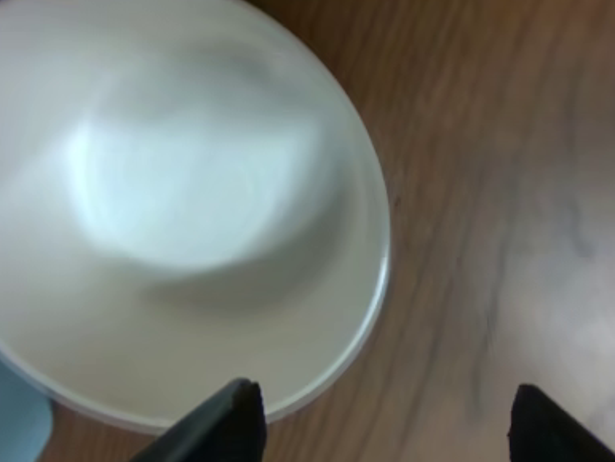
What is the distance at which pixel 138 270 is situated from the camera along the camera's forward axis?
0.19 meters

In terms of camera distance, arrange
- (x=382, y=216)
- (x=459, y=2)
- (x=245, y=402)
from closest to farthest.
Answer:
(x=245, y=402)
(x=459, y=2)
(x=382, y=216)

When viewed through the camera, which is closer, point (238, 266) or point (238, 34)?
point (238, 34)

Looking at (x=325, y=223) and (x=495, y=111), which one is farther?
(x=325, y=223)

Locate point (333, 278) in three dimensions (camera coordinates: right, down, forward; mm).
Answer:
(9, 16, 179)

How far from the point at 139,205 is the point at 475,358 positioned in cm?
12.8

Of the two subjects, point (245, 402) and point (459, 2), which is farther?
point (459, 2)

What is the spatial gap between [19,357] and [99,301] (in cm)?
3.0

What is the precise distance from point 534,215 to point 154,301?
0.436ft

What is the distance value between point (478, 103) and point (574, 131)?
3.1 centimetres

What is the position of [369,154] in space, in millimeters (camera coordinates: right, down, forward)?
(20, -24, 163)

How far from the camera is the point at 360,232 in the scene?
17.3 cm

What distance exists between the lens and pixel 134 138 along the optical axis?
0.17m

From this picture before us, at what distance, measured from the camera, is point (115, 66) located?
165 mm

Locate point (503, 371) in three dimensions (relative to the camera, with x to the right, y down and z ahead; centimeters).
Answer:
(7.2, 5.1, 18.0)

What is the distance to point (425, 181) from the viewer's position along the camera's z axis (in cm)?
16.3

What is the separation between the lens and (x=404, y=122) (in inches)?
6.22

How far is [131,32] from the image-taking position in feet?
0.52

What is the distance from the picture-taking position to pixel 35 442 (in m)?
0.21

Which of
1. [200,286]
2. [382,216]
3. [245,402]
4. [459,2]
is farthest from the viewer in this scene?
[200,286]

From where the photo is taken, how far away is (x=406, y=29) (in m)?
0.15

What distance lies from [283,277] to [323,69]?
71mm
